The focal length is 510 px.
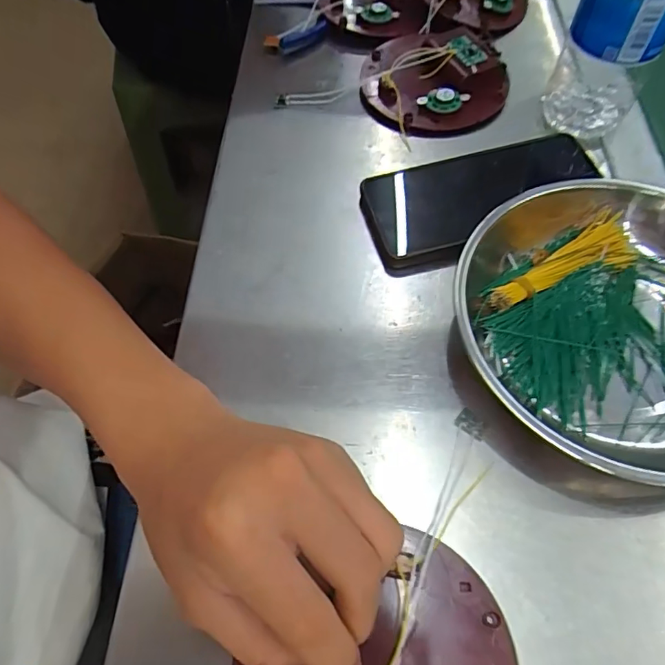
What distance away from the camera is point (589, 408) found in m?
0.280

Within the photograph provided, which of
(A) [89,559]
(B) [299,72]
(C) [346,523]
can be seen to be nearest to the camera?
(C) [346,523]

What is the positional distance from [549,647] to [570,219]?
0.795ft

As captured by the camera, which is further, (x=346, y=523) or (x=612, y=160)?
(x=612, y=160)

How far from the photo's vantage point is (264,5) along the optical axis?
52.4 cm

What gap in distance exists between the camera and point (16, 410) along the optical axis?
38.0 centimetres

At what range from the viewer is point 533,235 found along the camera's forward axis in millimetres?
326

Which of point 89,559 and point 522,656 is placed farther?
point 89,559

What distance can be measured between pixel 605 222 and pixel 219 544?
29.3 cm

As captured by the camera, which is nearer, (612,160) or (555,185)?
(555,185)

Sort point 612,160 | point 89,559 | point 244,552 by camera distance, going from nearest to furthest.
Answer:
point 244,552 → point 89,559 → point 612,160

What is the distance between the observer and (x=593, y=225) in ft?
1.047

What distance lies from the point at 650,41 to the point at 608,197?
0.348 ft

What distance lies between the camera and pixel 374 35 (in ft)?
1.512

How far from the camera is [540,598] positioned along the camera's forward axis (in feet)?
0.771

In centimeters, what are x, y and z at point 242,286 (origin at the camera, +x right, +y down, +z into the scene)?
(-6.0, -3.1, 34.2)

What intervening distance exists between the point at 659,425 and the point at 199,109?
0.899 metres

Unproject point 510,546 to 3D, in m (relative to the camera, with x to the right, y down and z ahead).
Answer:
(0.088, 0.106, 0.248)

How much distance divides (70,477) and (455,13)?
494 millimetres

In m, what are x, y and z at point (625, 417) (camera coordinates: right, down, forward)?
(0.161, 0.047, 0.274)

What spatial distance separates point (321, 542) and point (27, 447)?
27.7cm

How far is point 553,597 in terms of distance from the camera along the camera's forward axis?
23.5 centimetres

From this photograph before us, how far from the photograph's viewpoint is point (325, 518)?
7.59 inches
